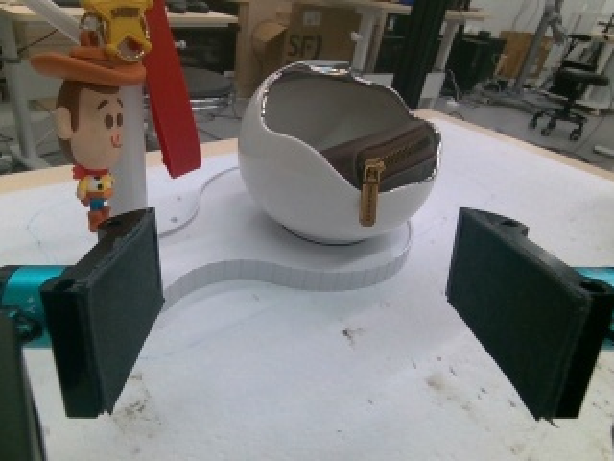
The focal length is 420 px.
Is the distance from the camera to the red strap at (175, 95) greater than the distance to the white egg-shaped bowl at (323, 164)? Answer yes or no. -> No.
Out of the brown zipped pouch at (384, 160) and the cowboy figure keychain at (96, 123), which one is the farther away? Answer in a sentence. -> Of the brown zipped pouch at (384, 160) and the cowboy figure keychain at (96, 123), the one sitting further away is the brown zipped pouch.
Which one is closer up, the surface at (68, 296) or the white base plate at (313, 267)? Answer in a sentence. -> Looking at the surface at (68, 296) and the white base plate at (313, 267), the camera sits closer to the surface at (68, 296).
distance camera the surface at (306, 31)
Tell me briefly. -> The depth at the surface at (306, 31) is 2.411 meters.
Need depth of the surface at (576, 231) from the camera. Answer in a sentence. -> The camera's distance to the surface at (576, 231) comes out to 0.407 meters.
